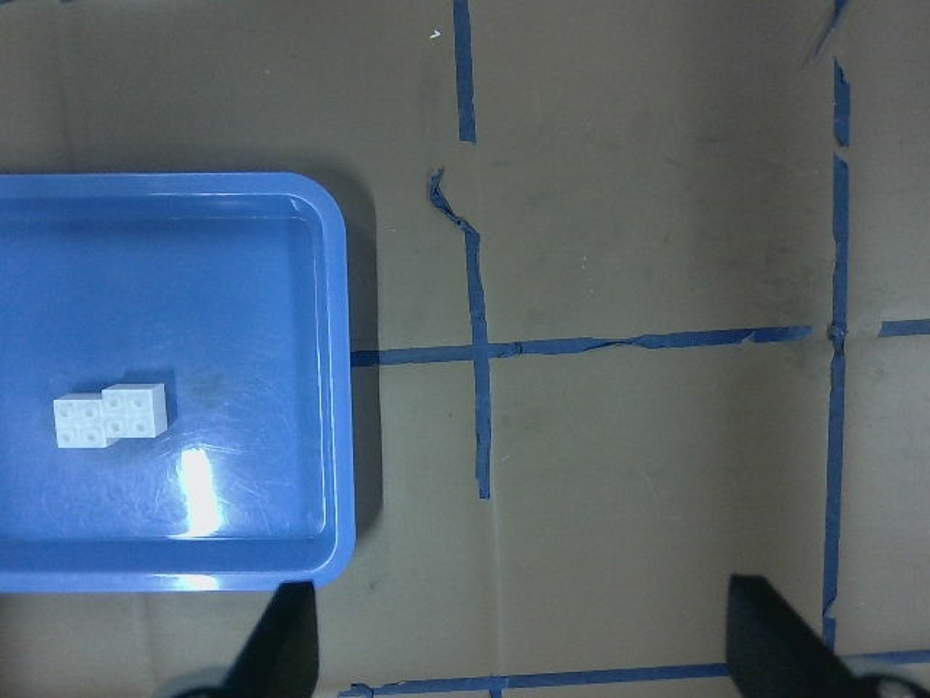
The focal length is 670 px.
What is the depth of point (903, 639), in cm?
48.0
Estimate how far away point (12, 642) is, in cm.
47.2
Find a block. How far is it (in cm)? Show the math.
Position in the image: (134, 406)
Edges: (102, 412), (164, 409)
Apparent span = √((164 - 102)² + (412 - 409)²) = 62 px
True span ≈ 3.8 cm
Distance = focal length · true span / apparent span = 670 · 3.8 / 62 = 41.1 cm
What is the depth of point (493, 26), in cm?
41.6
